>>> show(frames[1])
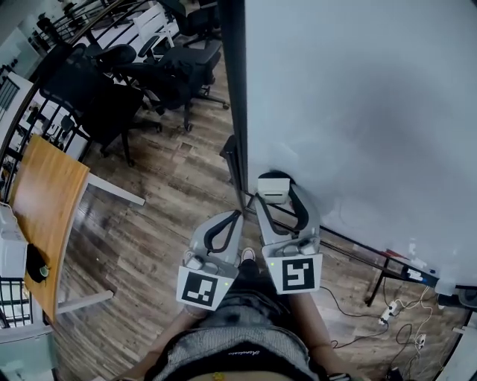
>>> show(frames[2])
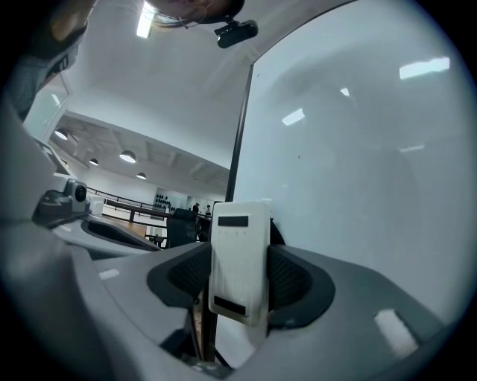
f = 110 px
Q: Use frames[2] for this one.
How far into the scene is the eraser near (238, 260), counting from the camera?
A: 84 millimetres
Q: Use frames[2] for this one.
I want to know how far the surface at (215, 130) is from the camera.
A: 2435 millimetres
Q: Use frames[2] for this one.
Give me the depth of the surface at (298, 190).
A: 125 millimetres
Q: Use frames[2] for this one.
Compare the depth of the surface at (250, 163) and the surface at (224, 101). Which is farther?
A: the surface at (224, 101)
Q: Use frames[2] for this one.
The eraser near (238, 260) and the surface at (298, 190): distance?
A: 100 millimetres
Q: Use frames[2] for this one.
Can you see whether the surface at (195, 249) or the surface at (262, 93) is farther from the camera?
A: the surface at (262, 93)
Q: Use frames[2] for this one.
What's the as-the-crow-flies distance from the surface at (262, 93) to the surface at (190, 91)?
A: 2371 millimetres
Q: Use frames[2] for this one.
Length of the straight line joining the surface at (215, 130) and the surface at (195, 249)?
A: 2766 millimetres
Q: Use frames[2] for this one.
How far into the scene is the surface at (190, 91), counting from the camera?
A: 1682 millimetres
